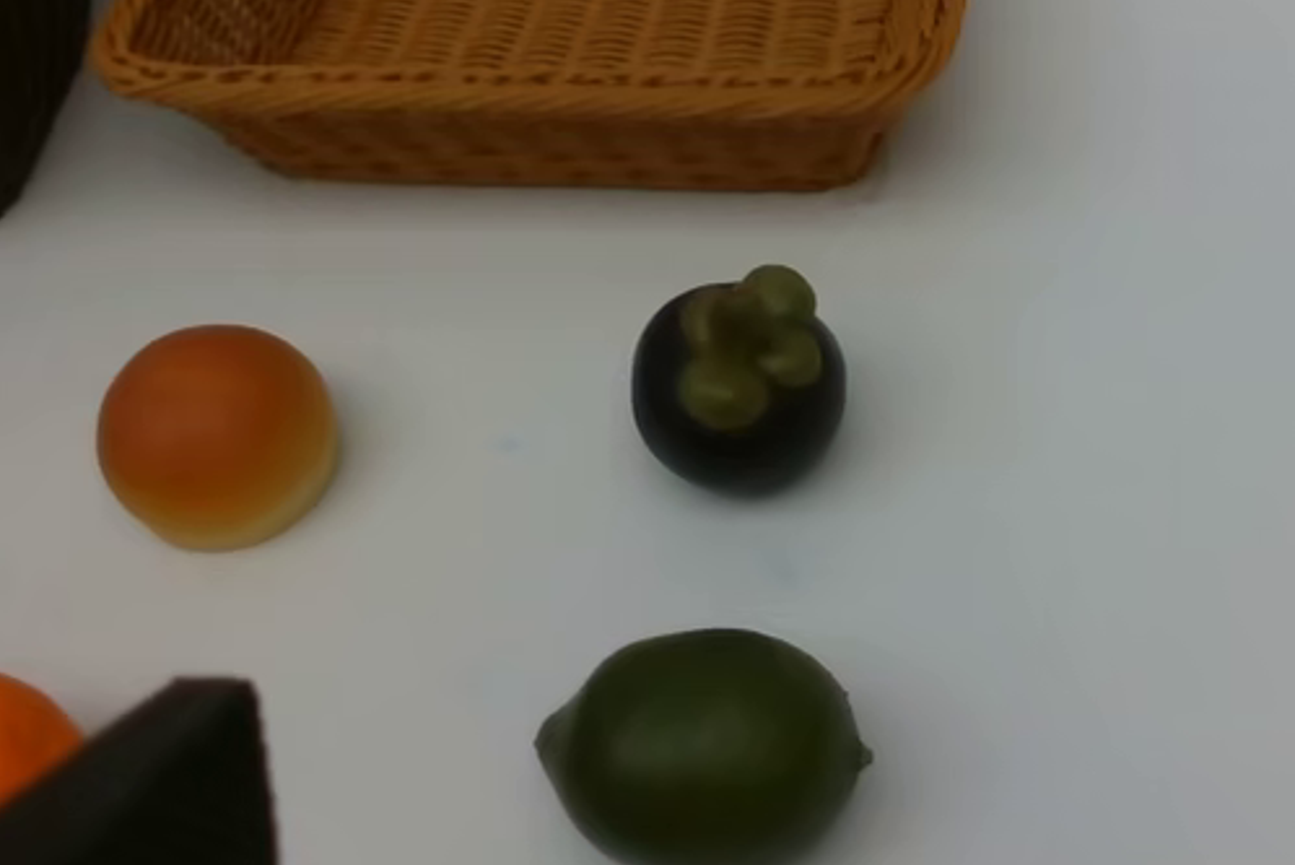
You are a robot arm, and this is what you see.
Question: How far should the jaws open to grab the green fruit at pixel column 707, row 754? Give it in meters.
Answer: About 0.064 m.

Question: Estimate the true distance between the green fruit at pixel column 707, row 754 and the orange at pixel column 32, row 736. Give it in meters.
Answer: About 0.164 m.

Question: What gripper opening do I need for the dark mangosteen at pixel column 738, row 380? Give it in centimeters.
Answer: About 6.2 cm.

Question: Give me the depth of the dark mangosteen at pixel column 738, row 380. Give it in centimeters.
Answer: About 43.5 cm.

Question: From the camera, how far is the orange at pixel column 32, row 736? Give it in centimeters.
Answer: About 38.2 cm.

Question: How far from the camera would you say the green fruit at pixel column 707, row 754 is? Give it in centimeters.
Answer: About 36.1 cm.

